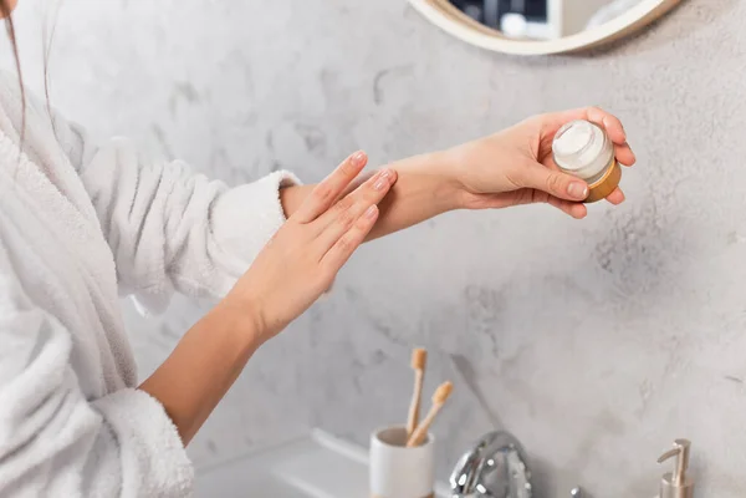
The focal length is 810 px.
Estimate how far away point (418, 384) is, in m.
0.992
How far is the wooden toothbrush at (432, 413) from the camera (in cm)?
95.3
